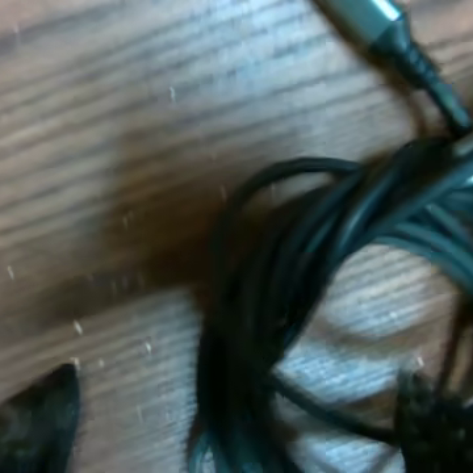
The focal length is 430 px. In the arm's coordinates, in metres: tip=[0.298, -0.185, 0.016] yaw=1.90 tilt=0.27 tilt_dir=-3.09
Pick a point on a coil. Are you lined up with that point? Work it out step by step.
Coil: pixel (398, 250)
Where the gripper would land: (235, 360)
Offset right in the image ≈ 0.046 m
Offset up in the image ≈ 0.026 m
Image right, in the arm's axes = (cos(yaw), sin(yaw)) = (cos(1.90), sin(1.90)) = (-0.323, 0.946)
Image up, in the arm's axes = (-sin(yaw), cos(yaw)) = (-0.946, -0.323)
Move = offset right × image right + offset up × image up = 0.046 × (-0.323, 0.946) + 0.026 × (-0.946, -0.323) = (-0.039, 0.035) m
New position = tip + move = (0.298, -0.185) + (-0.039, 0.035) = (0.259, -0.150) m
Length of the move = √((-0.039)² + 0.035²) = 0.052 m
Lined up (within 0.02 m)? 0.052 ≥ 0.02, so no
